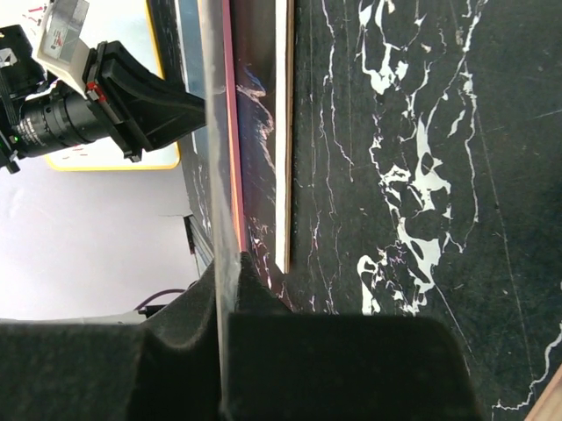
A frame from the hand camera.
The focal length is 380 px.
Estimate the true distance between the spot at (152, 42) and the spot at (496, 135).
Roughly 0.523 m

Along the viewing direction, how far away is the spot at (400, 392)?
Roughly 0.031 m

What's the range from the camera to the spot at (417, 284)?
Roughly 0.192 m

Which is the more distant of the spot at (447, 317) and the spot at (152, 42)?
The spot at (152, 42)

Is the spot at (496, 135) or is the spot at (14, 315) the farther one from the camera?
The spot at (14, 315)

